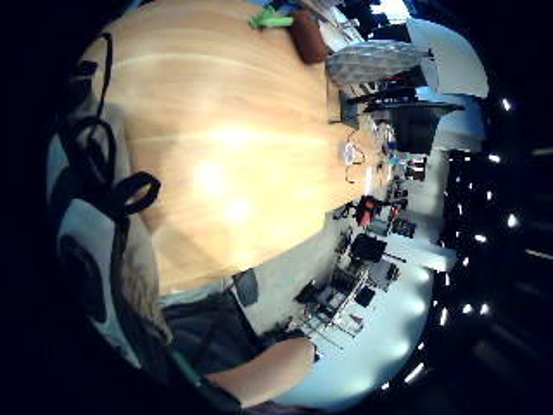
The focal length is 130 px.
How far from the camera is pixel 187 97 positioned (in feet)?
0.62

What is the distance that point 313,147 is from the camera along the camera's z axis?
0.43 meters

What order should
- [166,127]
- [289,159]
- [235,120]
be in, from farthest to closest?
[289,159] → [235,120] → [166,127]

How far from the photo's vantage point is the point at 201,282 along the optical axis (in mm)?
233

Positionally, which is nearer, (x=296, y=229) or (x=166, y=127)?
(x=166, y=127)

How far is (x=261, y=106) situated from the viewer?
0.30 metres

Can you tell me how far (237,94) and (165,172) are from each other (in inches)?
8.78

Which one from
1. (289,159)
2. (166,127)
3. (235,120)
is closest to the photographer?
(166,127)

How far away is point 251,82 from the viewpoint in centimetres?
26.9

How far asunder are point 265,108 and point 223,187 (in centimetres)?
22.0

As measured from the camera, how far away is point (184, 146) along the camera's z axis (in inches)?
8.05

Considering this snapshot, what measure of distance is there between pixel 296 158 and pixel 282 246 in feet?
0.89

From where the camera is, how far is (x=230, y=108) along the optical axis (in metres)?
0.25

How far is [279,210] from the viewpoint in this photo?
14.50 inches

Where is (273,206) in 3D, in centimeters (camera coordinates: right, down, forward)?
(-1.4, 4.7, 35.6)

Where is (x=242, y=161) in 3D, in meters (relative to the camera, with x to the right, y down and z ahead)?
(-0.080, -0.060, 0.285)

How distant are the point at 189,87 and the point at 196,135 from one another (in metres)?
0.11

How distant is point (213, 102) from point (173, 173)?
0.16 m

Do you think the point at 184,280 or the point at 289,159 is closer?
the point at 184,280

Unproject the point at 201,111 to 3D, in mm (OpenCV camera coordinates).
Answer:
(-152, -151, 213)

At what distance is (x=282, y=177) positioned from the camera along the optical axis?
365mm

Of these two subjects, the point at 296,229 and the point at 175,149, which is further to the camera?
the point at 296,229

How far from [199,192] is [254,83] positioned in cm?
28.9
